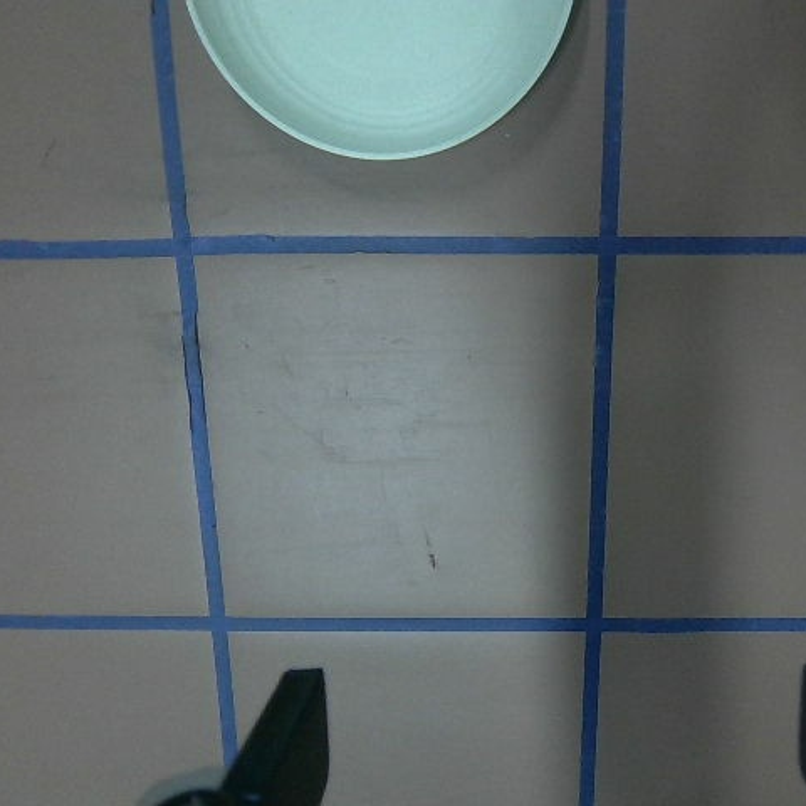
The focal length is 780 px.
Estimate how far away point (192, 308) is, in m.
0.45
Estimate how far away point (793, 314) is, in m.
0.45
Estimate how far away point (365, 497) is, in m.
0.48
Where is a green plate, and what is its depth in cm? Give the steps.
Pixel: (371, 79)
Edges: (227, 79), (536, 79)
Apparent size = 536 - 227 = 309 px
Physical size ≈ 15.7 cm
Distance from the camera = focal length · physical size / apparent size = 780 · 15.7 / 309 = 39.6 cm
